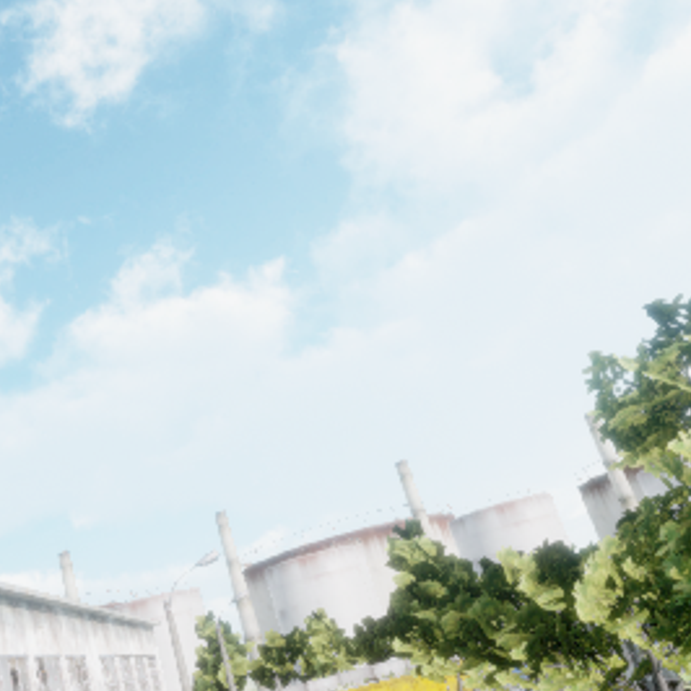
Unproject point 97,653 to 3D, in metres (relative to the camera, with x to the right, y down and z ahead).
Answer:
(-11.26, 13.98, 35.19)

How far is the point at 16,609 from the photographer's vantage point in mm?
25794

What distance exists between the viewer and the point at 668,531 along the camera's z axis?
15.1 m

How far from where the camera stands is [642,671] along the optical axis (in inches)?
884

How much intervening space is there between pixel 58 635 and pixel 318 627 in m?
47.7

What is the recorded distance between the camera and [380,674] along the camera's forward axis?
71661 millimetres

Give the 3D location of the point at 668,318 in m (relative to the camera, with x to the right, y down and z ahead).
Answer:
(5.21, -0.36, 15.65)

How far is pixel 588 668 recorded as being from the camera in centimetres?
2091

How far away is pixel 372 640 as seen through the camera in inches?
3013

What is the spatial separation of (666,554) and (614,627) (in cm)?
513

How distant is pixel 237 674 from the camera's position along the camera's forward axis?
233 ft

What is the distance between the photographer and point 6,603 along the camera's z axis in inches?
981

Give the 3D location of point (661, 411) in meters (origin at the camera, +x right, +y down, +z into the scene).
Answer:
(5.35, 1.30, 16.35)

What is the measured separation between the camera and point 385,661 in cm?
7669
